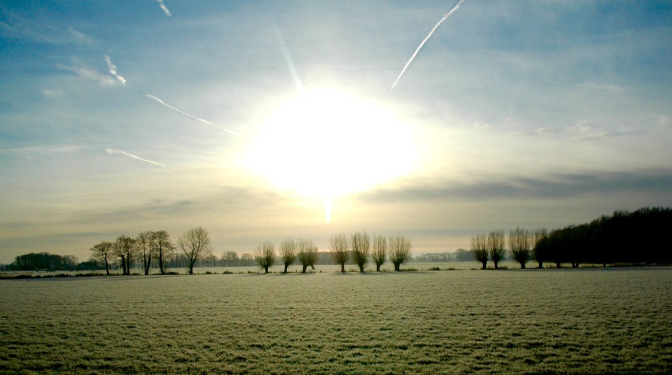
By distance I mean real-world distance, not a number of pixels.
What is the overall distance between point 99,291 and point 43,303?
31.3 ft

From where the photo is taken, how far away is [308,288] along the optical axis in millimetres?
36250

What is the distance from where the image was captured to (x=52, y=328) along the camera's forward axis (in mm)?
17250

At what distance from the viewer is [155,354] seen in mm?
12672

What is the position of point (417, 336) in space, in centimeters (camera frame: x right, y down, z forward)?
(325, 592, 1447)

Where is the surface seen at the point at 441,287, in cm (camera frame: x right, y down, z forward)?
(969, 917, 3347)

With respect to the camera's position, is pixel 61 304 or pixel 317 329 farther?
pixel 61 304

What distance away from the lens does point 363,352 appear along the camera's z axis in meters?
12.6

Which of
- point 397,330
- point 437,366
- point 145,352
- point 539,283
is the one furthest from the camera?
point 539,283

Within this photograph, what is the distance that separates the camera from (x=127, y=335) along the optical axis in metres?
15.6

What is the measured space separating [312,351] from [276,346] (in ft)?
5.26

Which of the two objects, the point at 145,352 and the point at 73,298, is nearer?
the point at 145,352

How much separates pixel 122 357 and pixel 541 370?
1333 centimetres

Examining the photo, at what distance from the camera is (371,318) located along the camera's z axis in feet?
60.7

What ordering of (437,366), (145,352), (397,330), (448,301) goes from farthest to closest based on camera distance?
(448,301) → (397,330) → (145,352) → (437,366)

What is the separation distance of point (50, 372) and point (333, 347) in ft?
29.0

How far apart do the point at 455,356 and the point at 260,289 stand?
1069 inches

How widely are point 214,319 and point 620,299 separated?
24515mm

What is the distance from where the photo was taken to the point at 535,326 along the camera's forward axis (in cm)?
1565

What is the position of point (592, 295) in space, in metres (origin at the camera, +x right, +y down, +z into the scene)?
(17.69, 7.46, 25.17)

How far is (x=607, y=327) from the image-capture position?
15.4 metres

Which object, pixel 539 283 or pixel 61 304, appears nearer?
pixel 61 304

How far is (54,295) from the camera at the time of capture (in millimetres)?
32750
